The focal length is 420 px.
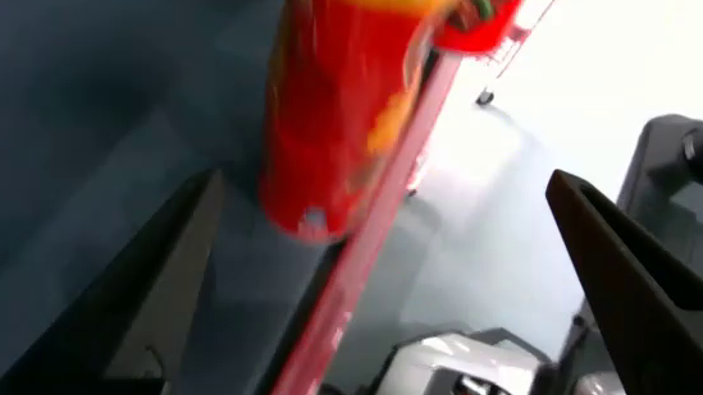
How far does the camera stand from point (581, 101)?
65.04 inches

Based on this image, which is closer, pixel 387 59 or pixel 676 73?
pixel 387 59

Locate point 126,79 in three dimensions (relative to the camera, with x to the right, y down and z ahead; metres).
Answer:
(-0.142, -0.074, 0.265)

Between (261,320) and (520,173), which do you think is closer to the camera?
(261,320)

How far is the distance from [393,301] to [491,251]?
1.210 ft

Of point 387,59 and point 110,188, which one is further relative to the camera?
point 110,188

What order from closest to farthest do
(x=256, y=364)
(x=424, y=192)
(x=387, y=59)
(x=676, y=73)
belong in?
(x=387, y=59) → (x=256, y=364) → (x=424, y=192) → (x=676, y=73)

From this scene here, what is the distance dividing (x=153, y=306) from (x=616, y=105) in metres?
1.996

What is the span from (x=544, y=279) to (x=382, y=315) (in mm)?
556

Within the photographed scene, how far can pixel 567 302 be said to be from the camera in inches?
51.41

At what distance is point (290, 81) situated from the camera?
143 mm

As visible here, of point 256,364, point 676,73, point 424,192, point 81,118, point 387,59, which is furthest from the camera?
point 676,73

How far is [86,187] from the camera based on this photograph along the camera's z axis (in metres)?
0.233

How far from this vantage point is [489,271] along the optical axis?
50.85 inches

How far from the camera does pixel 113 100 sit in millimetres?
257

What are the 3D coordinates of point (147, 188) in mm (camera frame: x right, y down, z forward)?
(-115, -5, 238)

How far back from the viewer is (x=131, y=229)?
0.227 metres

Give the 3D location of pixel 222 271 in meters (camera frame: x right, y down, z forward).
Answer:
(-0.069, 0.040, 0.225)

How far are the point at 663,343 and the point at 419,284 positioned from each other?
117.2 centimetres

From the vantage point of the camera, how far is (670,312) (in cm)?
8.1

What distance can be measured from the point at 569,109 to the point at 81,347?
71.98 inches

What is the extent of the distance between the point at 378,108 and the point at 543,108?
65.28 inches

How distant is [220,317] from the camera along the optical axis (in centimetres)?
21.6
